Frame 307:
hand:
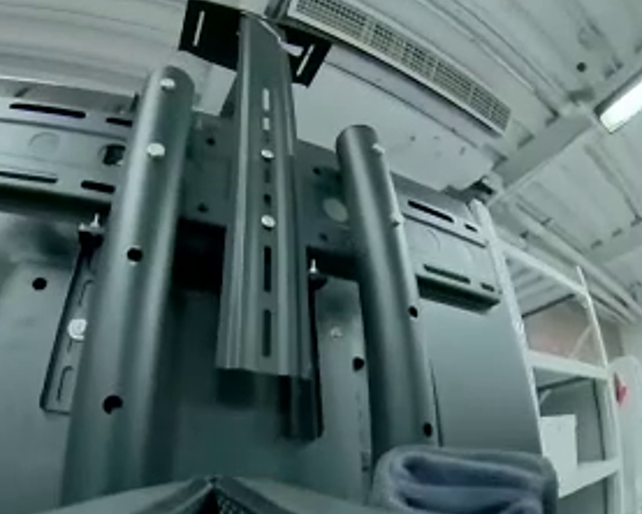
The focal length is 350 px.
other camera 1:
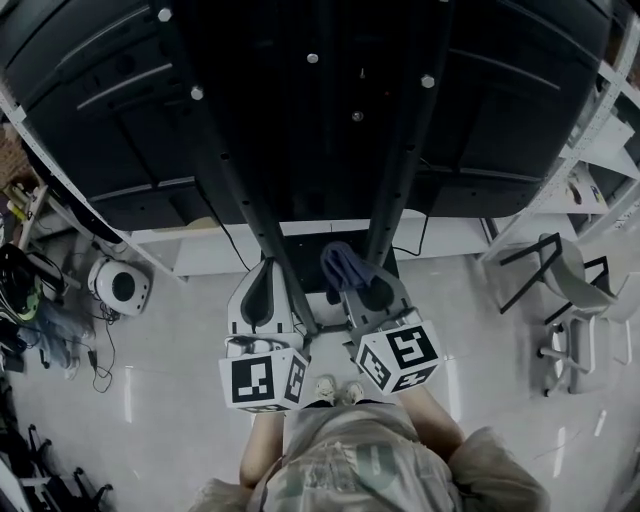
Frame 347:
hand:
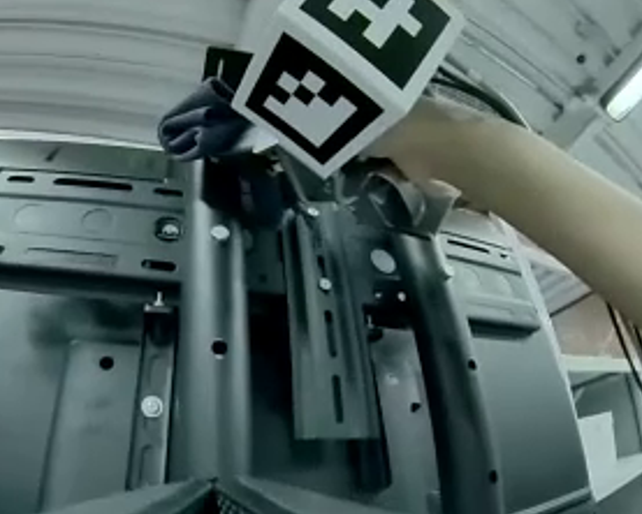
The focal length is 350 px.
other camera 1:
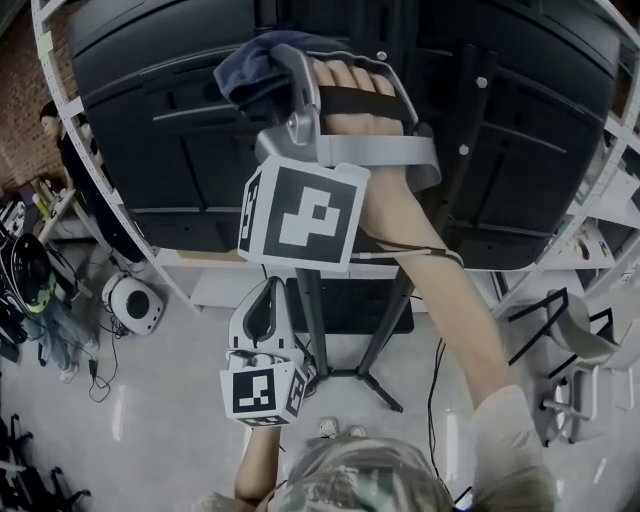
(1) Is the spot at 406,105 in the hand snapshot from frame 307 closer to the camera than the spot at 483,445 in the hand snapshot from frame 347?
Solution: no
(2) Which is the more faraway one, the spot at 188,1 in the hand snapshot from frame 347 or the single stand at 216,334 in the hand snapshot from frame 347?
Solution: the spot at 188,1 in the hand snapshot from frame 347
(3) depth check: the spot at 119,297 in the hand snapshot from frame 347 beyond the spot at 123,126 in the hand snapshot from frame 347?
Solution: no
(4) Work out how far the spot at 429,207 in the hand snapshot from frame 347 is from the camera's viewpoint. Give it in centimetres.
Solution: 24.7 cm
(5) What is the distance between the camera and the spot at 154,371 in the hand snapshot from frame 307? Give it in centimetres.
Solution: 16.9 cm
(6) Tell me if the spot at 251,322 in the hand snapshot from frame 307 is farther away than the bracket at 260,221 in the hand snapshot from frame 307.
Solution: no
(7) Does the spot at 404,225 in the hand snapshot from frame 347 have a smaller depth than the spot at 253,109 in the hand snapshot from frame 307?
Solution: yes
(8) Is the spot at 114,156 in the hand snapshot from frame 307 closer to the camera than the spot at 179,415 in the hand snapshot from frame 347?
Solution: no
